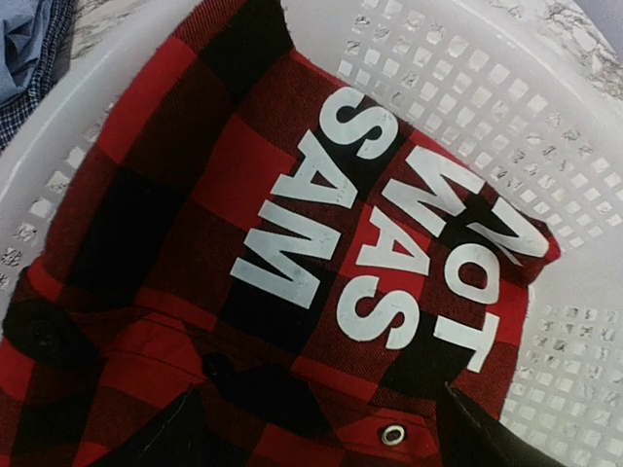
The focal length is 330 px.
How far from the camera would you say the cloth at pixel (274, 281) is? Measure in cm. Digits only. 13.3
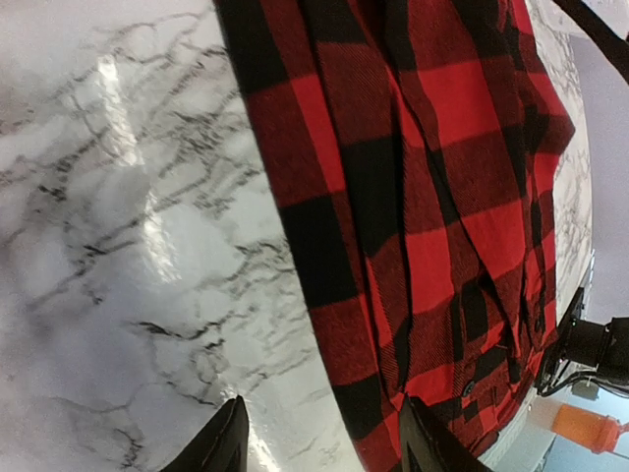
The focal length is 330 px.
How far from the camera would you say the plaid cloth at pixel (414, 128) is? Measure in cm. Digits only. 13.1
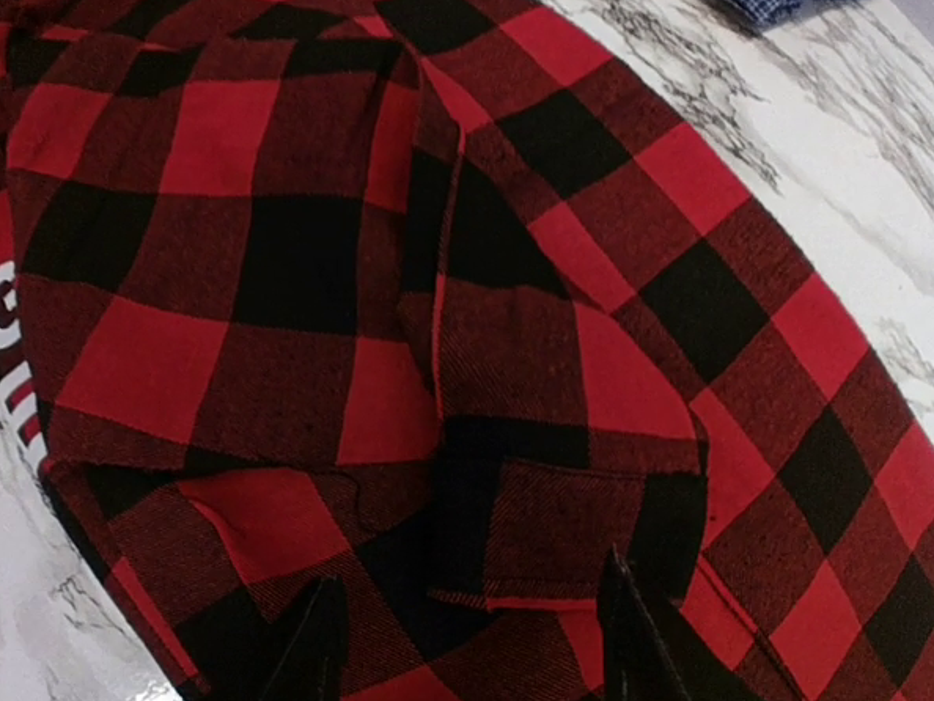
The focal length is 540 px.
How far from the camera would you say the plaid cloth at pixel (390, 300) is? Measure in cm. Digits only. 14.7
